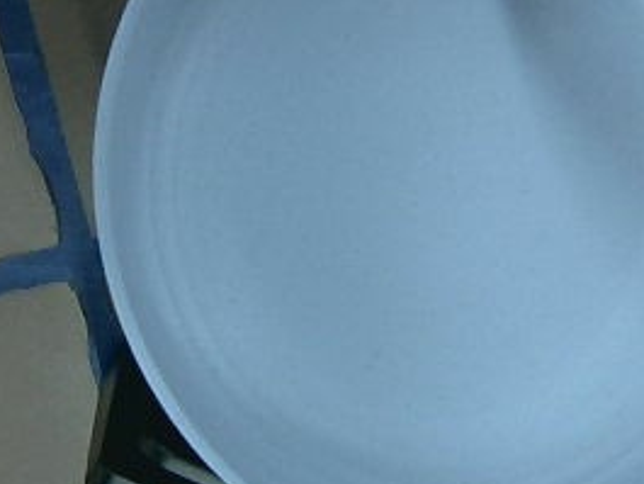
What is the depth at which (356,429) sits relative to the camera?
0.32 meters

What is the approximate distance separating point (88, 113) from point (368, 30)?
0.278ft

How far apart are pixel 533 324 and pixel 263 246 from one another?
8.3cm

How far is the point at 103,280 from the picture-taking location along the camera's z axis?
1.127 feet

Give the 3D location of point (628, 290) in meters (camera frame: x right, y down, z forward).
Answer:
(0.090, 0.014, 0.326)

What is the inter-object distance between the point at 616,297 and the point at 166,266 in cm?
13.1

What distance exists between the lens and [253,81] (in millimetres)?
303

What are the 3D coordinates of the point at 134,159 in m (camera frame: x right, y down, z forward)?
(-0.045, -0.020, 0.279)

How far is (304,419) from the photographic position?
1.012ft

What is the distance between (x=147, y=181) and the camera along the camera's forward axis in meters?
0.28

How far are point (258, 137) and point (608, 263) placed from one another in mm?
109

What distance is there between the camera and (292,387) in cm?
31.0

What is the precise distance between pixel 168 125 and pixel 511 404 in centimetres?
12.6

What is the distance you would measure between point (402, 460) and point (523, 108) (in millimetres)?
107

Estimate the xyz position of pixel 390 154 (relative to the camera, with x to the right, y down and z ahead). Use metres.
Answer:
(0.019, -0.025, 0.319)

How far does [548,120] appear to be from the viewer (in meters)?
0.33

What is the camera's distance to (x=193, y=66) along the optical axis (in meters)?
0.29

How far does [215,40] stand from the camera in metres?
0.29
